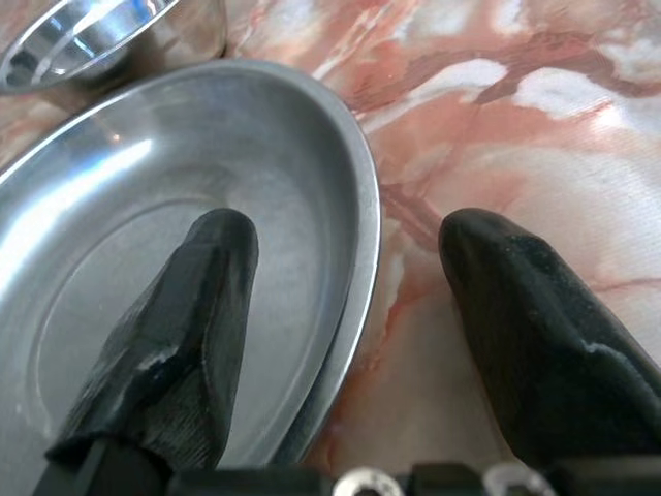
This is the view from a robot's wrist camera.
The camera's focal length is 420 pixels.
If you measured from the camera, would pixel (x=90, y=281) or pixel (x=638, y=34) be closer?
pixel (x=638, y=34)
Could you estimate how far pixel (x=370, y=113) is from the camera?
14.9 centimetres
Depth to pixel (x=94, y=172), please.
18.1 centimetres
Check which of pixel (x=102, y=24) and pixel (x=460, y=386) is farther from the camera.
pixel (x=102, y=24)
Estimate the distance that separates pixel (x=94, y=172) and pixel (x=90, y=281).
5.0 centimetres
